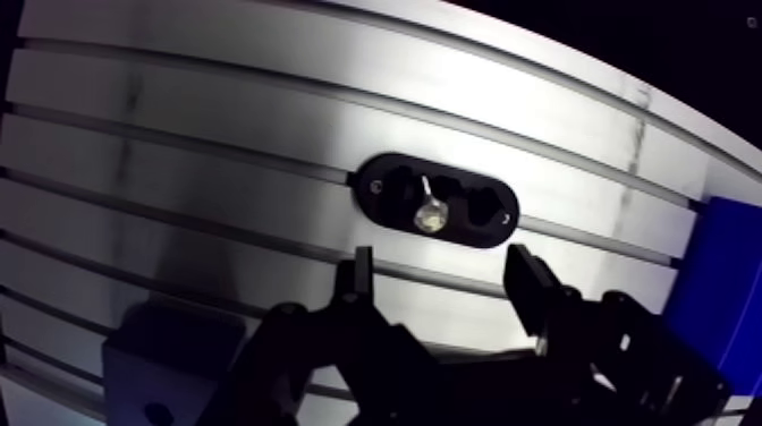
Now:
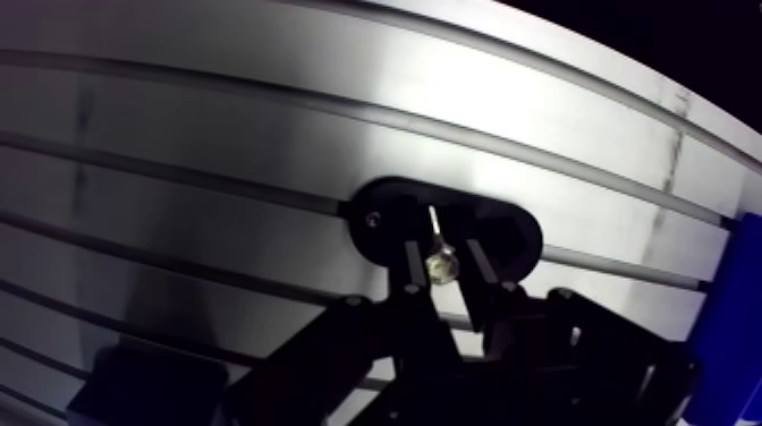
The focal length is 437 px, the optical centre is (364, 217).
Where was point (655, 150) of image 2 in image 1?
[620, 136]
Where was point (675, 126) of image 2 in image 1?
[637, 116]
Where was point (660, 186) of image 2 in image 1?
[626, 168]
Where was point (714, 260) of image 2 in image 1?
[684, 238]
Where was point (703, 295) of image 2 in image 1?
[675, 271]
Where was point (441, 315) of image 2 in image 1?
[434, 276]
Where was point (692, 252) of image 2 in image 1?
[660, 229]
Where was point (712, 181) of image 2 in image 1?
[676, 166]
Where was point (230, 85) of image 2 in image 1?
[260, 76]
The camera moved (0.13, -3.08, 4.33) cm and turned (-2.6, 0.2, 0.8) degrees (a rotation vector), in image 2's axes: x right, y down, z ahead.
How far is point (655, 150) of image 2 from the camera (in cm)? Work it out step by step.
Same point in image 1: (620, 136)
Lens distortion: too large to triangulate
Depth by eye ≈ 22.0 cm
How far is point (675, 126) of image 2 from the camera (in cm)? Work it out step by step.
Same point in image 1: (637, 116)
Lens distortion: too large to triangulate
Depth by eye ≈ 22.6 cm
